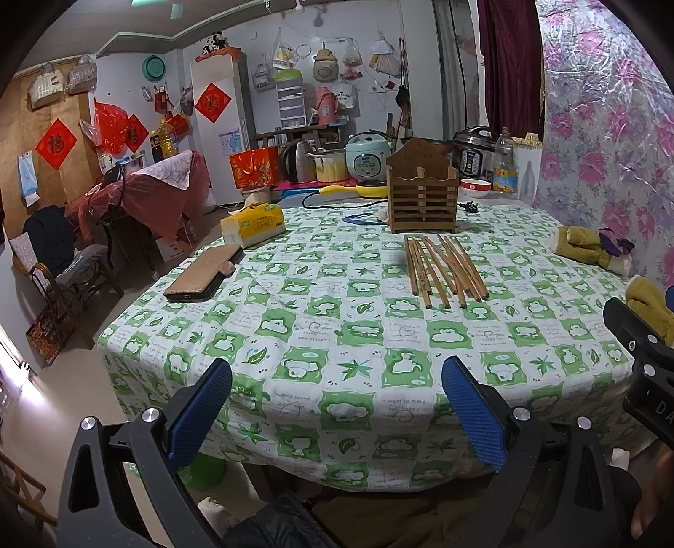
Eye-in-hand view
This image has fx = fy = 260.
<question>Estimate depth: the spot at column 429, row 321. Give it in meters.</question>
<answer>0.273 meters from the camera.</answer>
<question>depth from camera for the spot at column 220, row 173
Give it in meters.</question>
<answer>2.401 meters or so.</answer>
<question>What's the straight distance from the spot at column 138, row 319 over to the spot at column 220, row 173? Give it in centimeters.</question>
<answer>Roughly 264.3 centimeters in a straight line.</answer>
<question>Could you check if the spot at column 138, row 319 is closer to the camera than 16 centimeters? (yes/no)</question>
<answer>no</answer>
